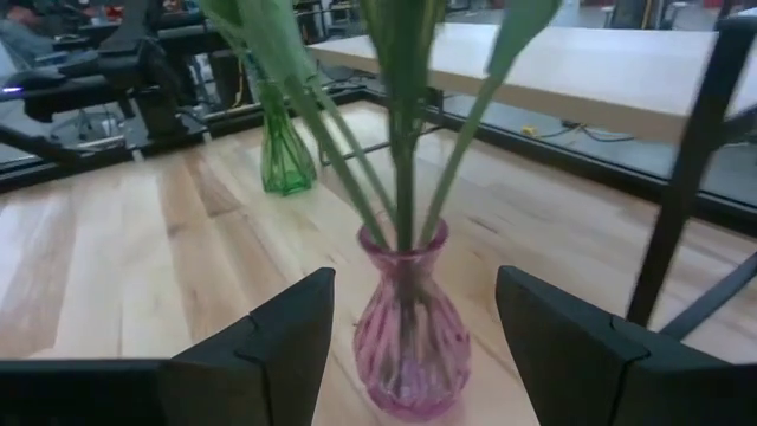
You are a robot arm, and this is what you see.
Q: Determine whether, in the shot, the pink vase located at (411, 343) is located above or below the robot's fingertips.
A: In the shot, the pink vase located at (411, 343) is below the robot's fingertips.
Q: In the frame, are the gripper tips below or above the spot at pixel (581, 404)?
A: The gripper tips appear above the spot at pixel (581, 404) in the frame.
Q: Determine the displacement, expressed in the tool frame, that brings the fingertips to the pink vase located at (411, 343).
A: In the gripper frame, the offset from the fingertips to the pink vase located at (411, 343) is 0.3 cm to the right, 5.9 cm down and 4.5 cm forward.
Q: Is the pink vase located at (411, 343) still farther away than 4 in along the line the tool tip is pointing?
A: no
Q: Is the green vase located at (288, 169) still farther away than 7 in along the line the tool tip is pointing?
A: yes
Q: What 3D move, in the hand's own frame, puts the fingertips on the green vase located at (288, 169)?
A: The gripper should go 11.8 cm to the left, 5.2 cm down and 33.9 cm forward.
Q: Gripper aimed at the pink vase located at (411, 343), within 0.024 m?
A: no
